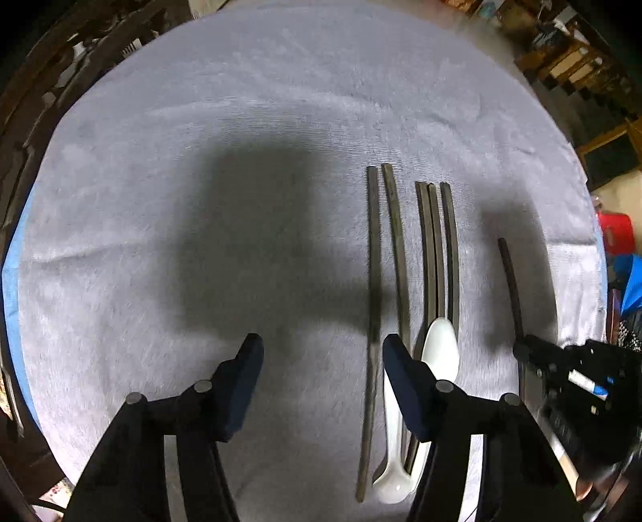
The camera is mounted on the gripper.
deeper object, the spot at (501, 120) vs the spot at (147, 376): spot at (501, 120)
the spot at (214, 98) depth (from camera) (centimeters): 13.8
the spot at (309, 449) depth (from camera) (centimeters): 12.7
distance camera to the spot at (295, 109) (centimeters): 14.4
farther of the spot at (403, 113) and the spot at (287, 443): spot at (403, 113)
